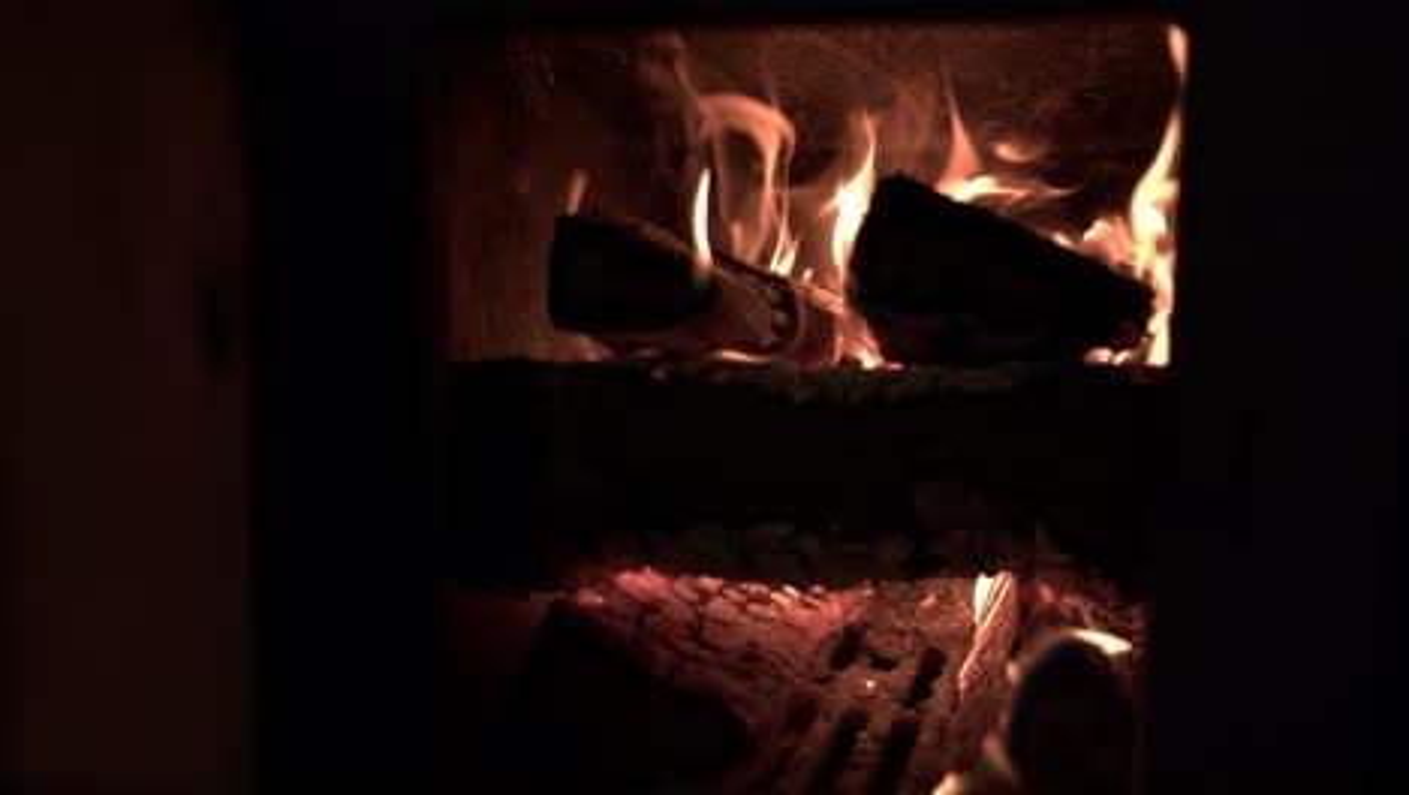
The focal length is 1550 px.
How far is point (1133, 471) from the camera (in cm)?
61.7
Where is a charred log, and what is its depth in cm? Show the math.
Position in the image: (799, 471)
Edge pixels: (456, 471), (1166, 459)
Span in the image = sqrt((1166 - 456)**2 + (471 - 459)**2) = 710 px
Physical span ~ 29.0 cm
Depth = focal length * physical span / span in the image = 1550 * 29.0 / 710 = 63.3 cm
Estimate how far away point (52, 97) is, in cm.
51.5
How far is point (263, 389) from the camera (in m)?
0.621
